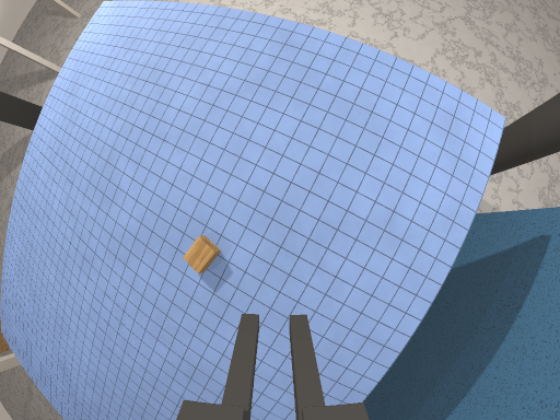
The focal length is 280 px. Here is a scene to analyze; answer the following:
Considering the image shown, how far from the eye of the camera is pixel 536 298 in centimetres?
31.3

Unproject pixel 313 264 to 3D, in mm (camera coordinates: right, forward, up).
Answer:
(36, 296, -59)

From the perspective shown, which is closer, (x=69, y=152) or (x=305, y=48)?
(x=305, y=48)

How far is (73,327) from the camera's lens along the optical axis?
37.5cm

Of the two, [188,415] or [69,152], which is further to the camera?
[69,152]

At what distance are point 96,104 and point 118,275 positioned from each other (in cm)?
29.1

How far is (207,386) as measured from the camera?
0.316 meters

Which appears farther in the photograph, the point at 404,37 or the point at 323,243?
the point at 404,37

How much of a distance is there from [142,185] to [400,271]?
1.126 feet

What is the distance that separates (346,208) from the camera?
0.956 feet

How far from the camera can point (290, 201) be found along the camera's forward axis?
0.998 feet

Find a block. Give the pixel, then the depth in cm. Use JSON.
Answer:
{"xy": [201, 254], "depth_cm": 30.5}

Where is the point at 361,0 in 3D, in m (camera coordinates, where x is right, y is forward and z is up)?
(0.401, 1.045, 1.031)

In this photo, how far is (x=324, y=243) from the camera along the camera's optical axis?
294 millimetres

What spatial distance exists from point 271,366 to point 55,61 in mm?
2667

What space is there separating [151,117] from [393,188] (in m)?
0.332

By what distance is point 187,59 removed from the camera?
13.55 inches

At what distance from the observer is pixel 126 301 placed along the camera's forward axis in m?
0.347
